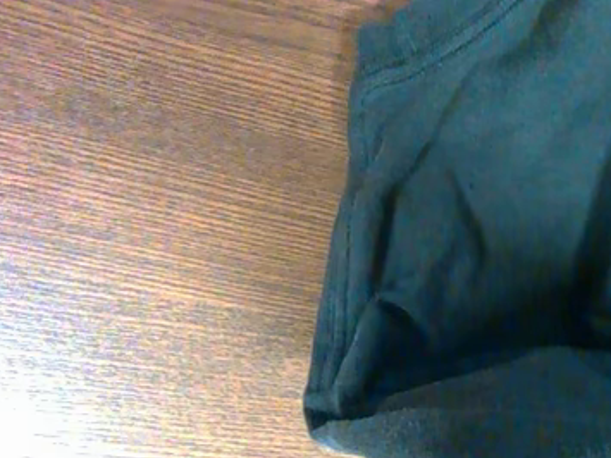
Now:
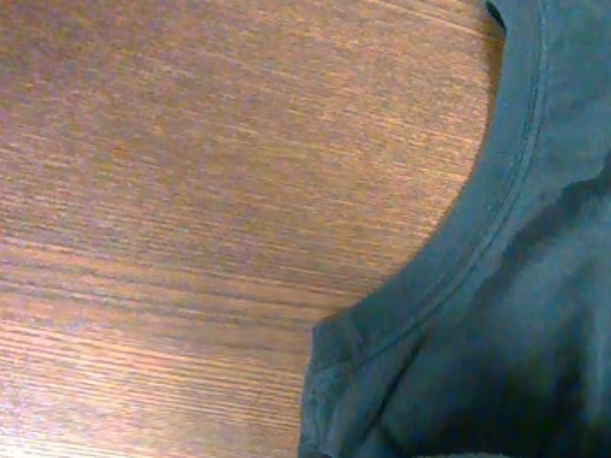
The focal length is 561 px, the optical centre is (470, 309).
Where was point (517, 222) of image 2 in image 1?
out of view
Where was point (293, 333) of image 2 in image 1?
[330, 32]
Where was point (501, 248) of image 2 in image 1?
out of view
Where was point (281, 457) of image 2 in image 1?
[318, 177]
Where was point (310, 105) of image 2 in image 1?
out of view
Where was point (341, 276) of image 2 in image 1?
out of view
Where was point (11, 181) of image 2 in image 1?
out of view
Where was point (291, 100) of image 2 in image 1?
out of view
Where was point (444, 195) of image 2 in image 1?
out of view
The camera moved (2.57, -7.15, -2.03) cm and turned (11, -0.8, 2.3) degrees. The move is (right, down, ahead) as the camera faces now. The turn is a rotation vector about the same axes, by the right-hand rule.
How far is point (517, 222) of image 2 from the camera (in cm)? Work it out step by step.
Same point in image 1: out of view, so can't triangulate
Depth by eye ≈ 27.3 cm
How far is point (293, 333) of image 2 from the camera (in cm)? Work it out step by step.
Same point in image 1: (330, 32)
Lens distortion: small
Corrected for the turn = (330, 32) rotated by (-11, 0.8, -2.3) degrees = (340, 161)
Disparity in y = 161 − 333 = -172 px
Pixels from centre = 161 − 309 = -148 px
Depth = (focal length × move down − pixels from centre × move ahead) / disparity = (561 × (-7.15) − (-148) × (-2.03)) / (-172) = (-4011.15 − 300.44) / (-172) = -4311.59 / (-172) = 25.1 cm
